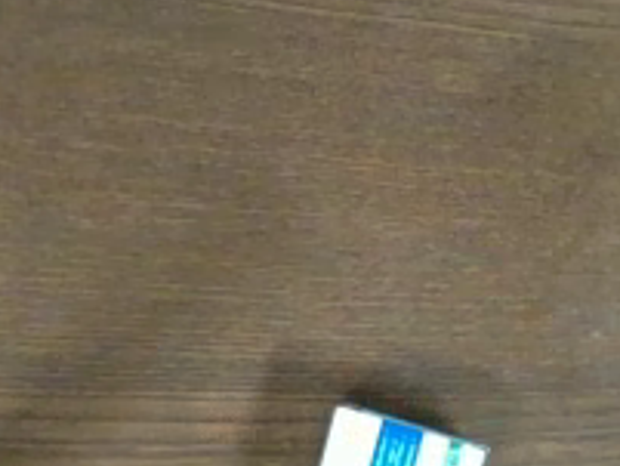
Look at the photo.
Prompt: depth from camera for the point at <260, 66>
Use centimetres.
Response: Somewhere near 36.6 cm.

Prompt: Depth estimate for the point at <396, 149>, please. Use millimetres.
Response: Around 363 mm.

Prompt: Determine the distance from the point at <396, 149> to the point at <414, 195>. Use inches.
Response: Straight line: 0.7 in.

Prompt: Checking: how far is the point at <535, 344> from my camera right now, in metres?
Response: Its depth is about 0.354 m.

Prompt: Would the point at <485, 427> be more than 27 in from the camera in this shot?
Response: Nope.

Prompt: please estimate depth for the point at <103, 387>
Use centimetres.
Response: 34.0 cm or so.

